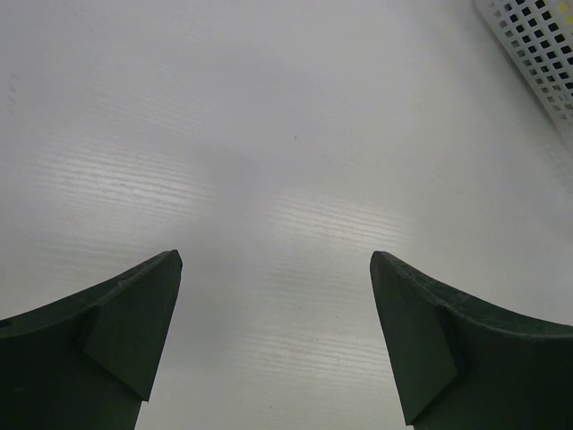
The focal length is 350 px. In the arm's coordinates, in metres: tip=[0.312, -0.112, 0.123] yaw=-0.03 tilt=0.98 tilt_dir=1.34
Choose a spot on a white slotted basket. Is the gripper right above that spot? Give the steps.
White slotted basket: at (534, 29)
Spot straight below the gripper: (236, 251)
Error right in the picture ≈ 0.237 m
Error up in the picture ≈ 0.179 m
Picture right, in the arm's axes = (cos(yaw), sin(yaw)) = (cos(-0.03), sin(-0.03)) = (1.000, -0.030)
Picture up, in the arm's axes = (-sin(yaw), cos(yaw)) = (0.030, 1.000)
Move = error right × picture right + error up × picture up = 0.237 × (1.000, -0.030) + 0.179 × (0.030, 1.000) = (0.242, 0.172) m
New position = tip + move = (0.312, -0.112) + (0.242, 0.172) = (0.554, 0.060) m
Length of the move = √(0.242² + 0.172²) = 0.297 m
Lined up (within 0.02 m)? 0.297 ≥ 0.02, so no
